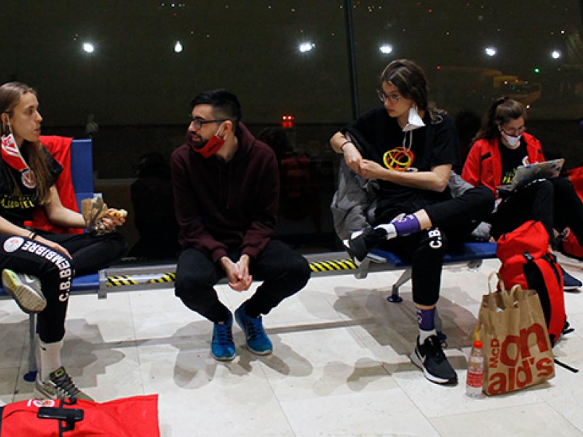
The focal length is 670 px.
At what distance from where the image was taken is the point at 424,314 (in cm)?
299

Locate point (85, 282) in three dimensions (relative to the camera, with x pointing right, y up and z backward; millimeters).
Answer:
(-858, -268, -2767)

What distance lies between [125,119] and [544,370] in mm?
2929

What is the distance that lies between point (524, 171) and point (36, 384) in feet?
8.72

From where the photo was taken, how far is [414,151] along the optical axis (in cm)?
326

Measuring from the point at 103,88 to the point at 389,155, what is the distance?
6.84ft

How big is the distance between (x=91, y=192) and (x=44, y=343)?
3.02 ft

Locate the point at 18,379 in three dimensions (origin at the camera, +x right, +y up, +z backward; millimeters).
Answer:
(-1191, -705, -2892)

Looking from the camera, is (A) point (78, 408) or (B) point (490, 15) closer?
(A) point (78, 408)

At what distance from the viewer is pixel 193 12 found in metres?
4.47

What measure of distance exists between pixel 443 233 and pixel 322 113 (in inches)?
76.7

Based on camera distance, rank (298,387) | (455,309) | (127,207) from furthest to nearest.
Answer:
(127,207)
(455,309)
(298,387)

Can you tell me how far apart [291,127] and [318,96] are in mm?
290

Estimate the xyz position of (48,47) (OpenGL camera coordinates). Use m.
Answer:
(-1.55, 1.09, -4.23)

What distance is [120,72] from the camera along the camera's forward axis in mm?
4352

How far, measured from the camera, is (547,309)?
3.00m

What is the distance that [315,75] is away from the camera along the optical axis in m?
4.72

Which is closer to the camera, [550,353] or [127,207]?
[550,353]

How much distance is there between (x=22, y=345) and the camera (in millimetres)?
3252

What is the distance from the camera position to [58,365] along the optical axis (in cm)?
268

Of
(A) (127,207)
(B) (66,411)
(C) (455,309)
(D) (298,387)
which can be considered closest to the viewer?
(B) (66,411)

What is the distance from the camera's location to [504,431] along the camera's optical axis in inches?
98.7

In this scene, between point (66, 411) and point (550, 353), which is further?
point (550, 353)
